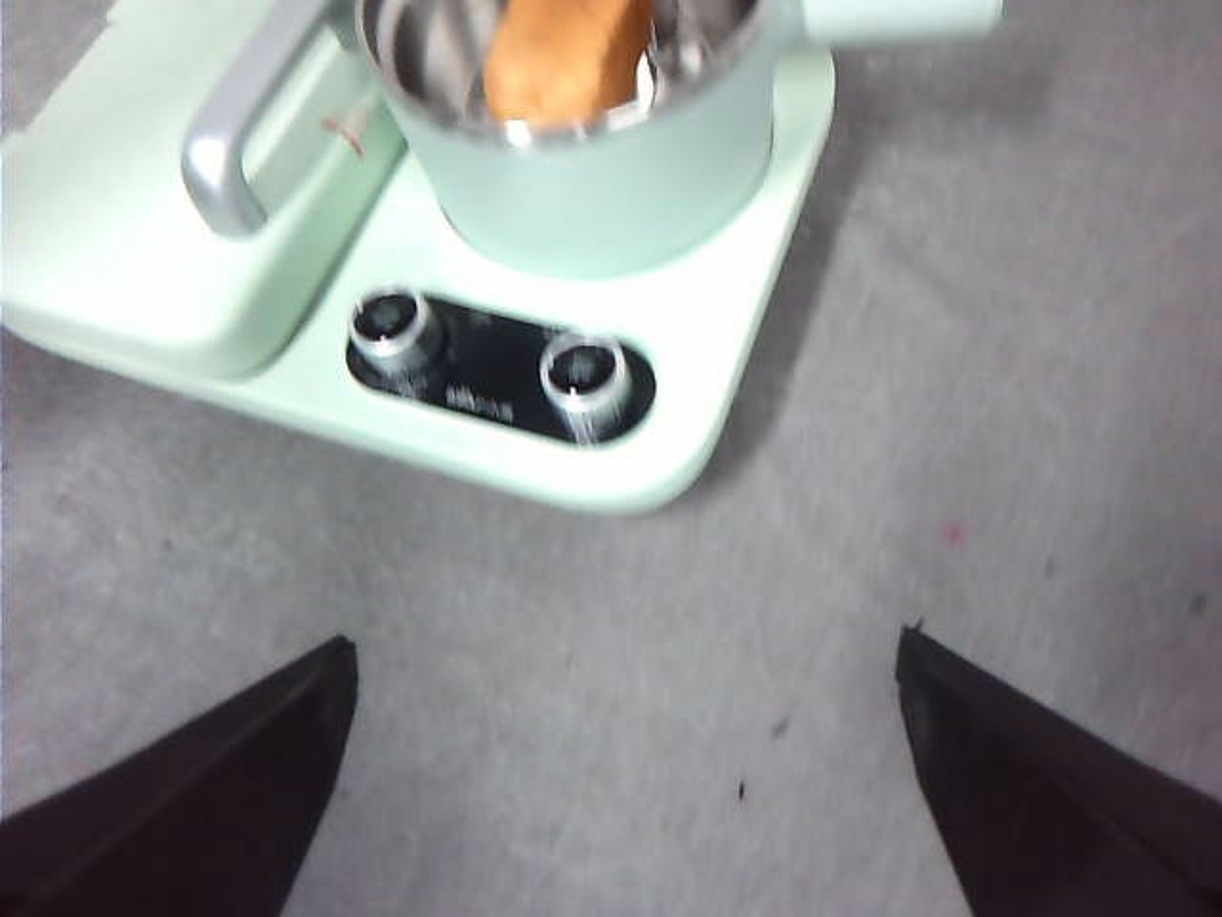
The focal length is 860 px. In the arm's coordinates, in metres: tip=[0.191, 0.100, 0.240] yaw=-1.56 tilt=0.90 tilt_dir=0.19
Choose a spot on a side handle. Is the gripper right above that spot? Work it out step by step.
Side handle: pixel (222, 125)
Where the gripper would land: (753, 829)
Offset right in the image ≈ -0.176 m
Offset up in the image ≈ 0.235 m
Image right, in the arm's axes = (cos(yaw), sin(yaw)) = (cos(-1.56), sin(-1.56)) = (0.011, -1.000)
Image up, in the arm's axes = (-sin(yaw), cos(yaw)) = (1.000, 0.011)
Move = offset right · image right + offset up · image up = -0.176 · (0.011, -1.000) + 0.235 · (1.000, 0.011) = (0.233, 0.179) m
Target = tip + move = (0.191, 0.100) + (0.233, 0.179) = (0.424, 0.279) m
Distance to move = √(0.233² + 0.179²) = 0.294 m
Lined up (within 0.02 m)? 0.294 ≥ 0.02, so no
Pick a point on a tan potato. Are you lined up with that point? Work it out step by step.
Tan potato: pixel (562, 58)
Where the gripper would land: (753, 829)
Offset right in the image ≈ -0.042 m
Offset up in the image ≈ 0.239 m
Image right, in the arm's axes = (cos(yaw), sin(yaw)) = (cos(-1.56), sin(-1.56)) = (0.011, -1.000)
Image up, in the arm's axes = (-sin(yaw), cos(yaw)) = (1.000, 0.011)
Move = offset right · image right + offset up · image up = -0.042 · (0.011, -1.000) + 0.239 · (1.000, 0.011) = (0.239, 0.045) m
Target = tip + move = (0.191, 0.100) + (0.239, 0.045) = (0.430, 0.145) m
Distance to move = √(0.239² + 0.045²) = 0.243 m
Lined up (within 0.02 m)? 0.243 ≥ 0.02, so no
